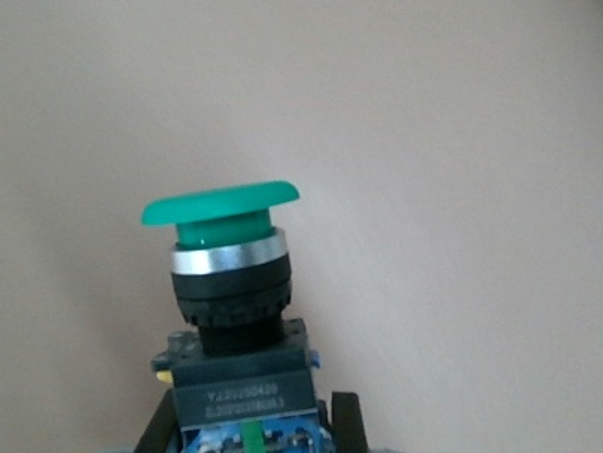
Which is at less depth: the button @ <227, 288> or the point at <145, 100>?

button @ <227, 288>

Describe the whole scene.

A push button with a wide green mushroom-shaped cap stands upright near the bottom of the view, with a silver ring and a black body below the cap. Black gripper-like pieces are on either side of its base, where some blue parts are visible. Behind it is a plain, pale greyish-beige surface.

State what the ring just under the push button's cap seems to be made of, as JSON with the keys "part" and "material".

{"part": "ring", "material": "metal"}

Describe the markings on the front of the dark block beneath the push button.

It has two lines of small, pale printed characters that are too blurry to read reliably.

